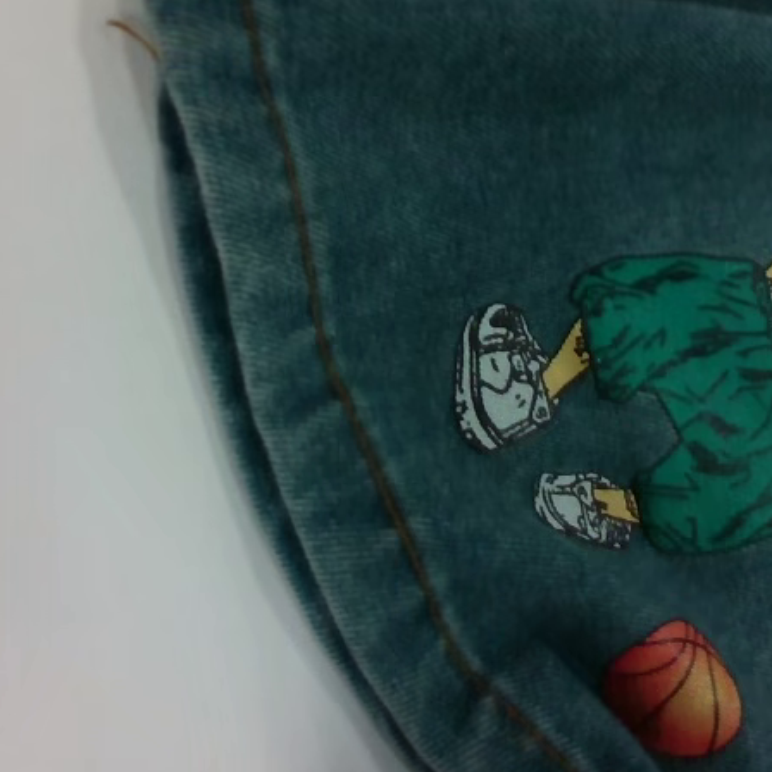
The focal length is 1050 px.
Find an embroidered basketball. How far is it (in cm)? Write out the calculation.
Pixel: (674, 686)
Edge pixels: (638, 644), (715, 752)
Size in pixels = √((715 − 638)² + (752 − 644)²) = 133 px
Real size ≈ 2.4 cm
Distance = focal length × real size ÷ size in pixels = 1050 × 2.4 ÷ 133 = 18.9 cm
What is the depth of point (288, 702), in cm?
16.7
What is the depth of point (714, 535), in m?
0.20
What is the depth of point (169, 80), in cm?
16.4
